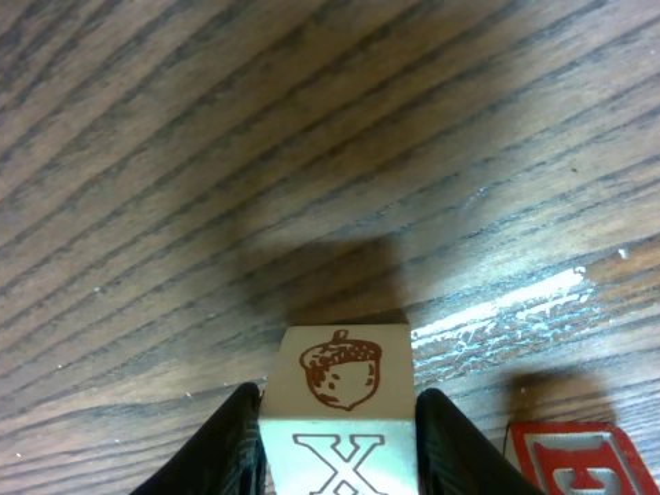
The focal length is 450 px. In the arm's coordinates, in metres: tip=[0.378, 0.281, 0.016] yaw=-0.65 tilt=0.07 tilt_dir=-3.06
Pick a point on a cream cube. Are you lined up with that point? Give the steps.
Cream cube: at (336, 420)
Spot straight below the gripper: (351, 409)
Error right in the picture ≈ -0.002 m
Error up in the picture ≈ 0.006 m, after correcting for the viewing angle (in raw pixels, the point is below the landing spot)
Picture right, in the arm's axes = (cos(yaw), sin(yaw)) = (cos(-0.65), sin(-0.65)) = (0.796, -0.605)
Picture up, in the arm's axes = (-sin(yaw), cos(yaw)) = (0.605, 0.796)
Move = error right × picture right + error up × picture up = -0.002 × (0.796, -0.605) + 0.006 × (0.605, 0.796) = (0.002, 0.006) m
Goal = tip + move = (0.378, 0.281) + (0.002, 0.006) = (0.380, 0.287) m
Distance to move = √(0.002² + 0.006²) = 0.006 m
Lined up (within 0.02 m)? 0.006 < 0.02, so yes
